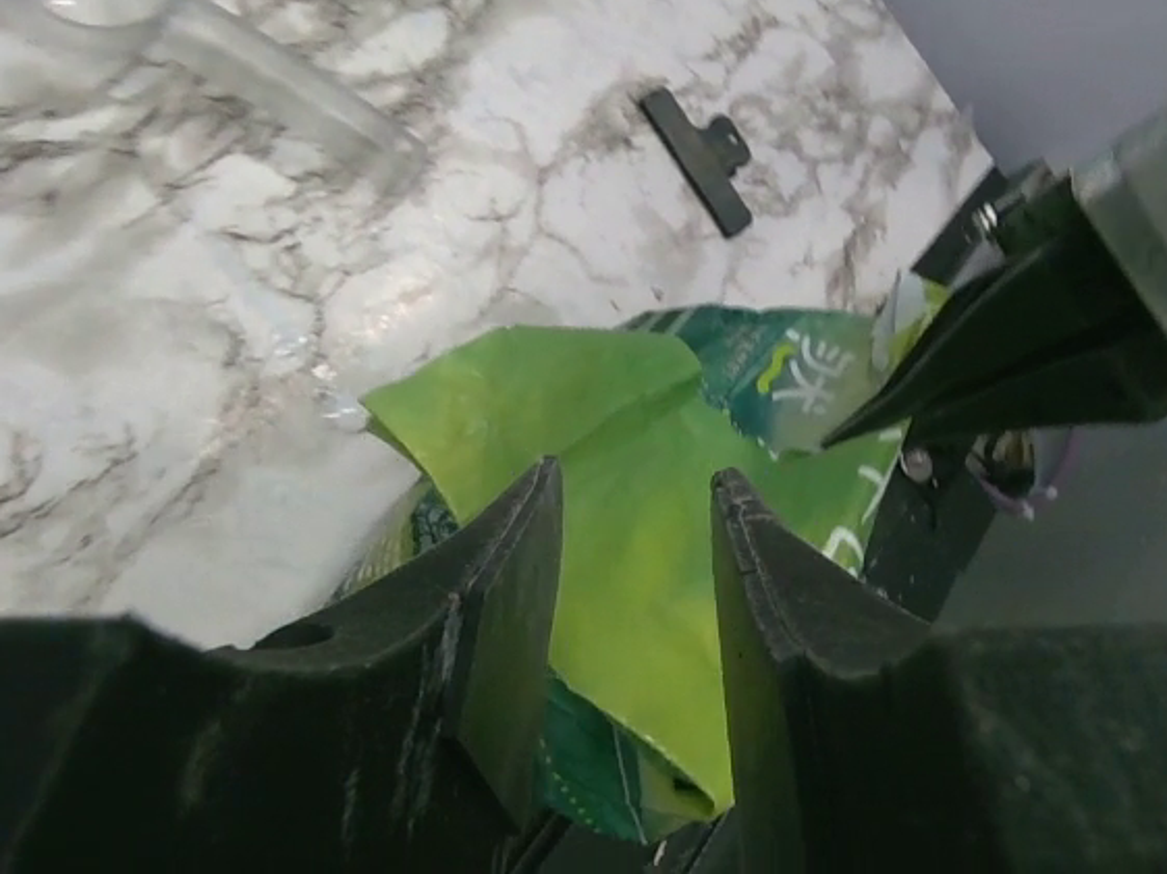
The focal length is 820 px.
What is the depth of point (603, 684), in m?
0.184
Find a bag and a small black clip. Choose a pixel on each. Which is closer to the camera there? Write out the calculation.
Bag: pixel (623, 501), depth ≈ 22.7 cm
Small black clip: pixel (696, 158), depth ≈ 49.9 cm
Comparison: 22.7 < 49.9
Closer: bag
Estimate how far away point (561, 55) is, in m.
0.474
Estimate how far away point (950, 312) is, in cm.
26.4
